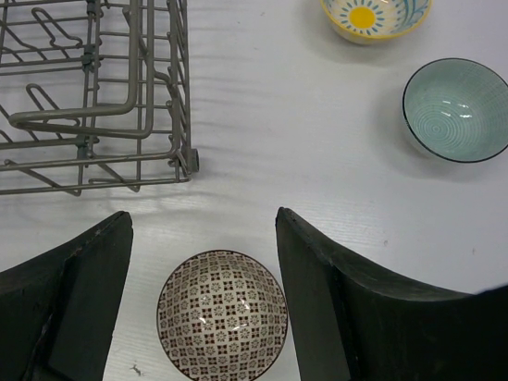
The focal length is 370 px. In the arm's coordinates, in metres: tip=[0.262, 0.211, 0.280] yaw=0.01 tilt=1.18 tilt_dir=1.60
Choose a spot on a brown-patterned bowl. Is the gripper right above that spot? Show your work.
Brown-patterned bowl: at (222, 316)
Going straight down, the gripper lands at: (226, 257)
Error right in the image ≈ -0.008 m
Error up in the image ≈ -0.055 m
Image right, in the arm's axes = (cos(yaw), sin(yaw)) = (cos(0.01), sin(0.01)) = (1.000, 0.010)
Image up, in the arm's axes = (-sin(yaw), cos(yaw)) = (-0.010, 1.000)
Move = error right × image right + error up × image up = -0.008 × (1.000, 0.010) + (-0.055) × (-0.010, 1.000) = (-0.007, -0.055) m
New position = tip + move = (0.262, 0.211) + (-0.007, -0.055) = (0.255, 0.156) m
Length of the move = √((-0.007)² + (-0.055)²) = 0.055 m
Lined up (within 0.02 m)? 0.055 ≥ 0.02, so no
